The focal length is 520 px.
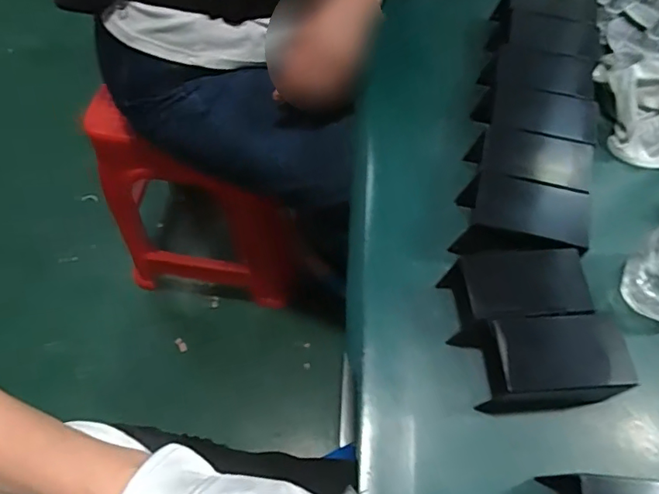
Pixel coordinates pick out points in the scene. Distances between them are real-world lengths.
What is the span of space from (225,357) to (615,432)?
919 mm

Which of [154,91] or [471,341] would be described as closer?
[471,341]

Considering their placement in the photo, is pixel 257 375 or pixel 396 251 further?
pixel 257 375

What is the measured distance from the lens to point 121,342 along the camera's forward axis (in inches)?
47.51

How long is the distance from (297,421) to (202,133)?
0.687 m

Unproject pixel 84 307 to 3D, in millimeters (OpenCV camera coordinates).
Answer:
(-576, 143, 1234)

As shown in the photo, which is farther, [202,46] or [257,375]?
[257,375]

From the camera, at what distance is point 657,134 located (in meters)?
0.528

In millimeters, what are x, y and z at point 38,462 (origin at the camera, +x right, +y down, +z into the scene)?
(-173, 129, 312)

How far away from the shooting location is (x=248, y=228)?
1.223 m

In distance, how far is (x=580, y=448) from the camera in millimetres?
403

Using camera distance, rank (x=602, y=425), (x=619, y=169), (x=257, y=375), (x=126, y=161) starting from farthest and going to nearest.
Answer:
(x=257, y=375)
(x=126, y=161)
(x=619, y=169)
(x=602, y=425)

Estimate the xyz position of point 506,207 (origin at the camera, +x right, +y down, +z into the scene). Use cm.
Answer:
(16.1, -3.5, 47.5)

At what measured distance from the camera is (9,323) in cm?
122.0

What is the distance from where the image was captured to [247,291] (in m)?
1.234

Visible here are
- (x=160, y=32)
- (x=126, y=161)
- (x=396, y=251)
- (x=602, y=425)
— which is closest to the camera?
(x=602, y=425)

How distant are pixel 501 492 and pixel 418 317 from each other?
146mm

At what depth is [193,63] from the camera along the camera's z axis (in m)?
0.683

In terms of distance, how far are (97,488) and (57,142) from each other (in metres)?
1.461

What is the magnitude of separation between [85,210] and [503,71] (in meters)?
1.236

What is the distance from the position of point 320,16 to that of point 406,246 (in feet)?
1.064

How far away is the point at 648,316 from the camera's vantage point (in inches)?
17.87

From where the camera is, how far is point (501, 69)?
0.521 m
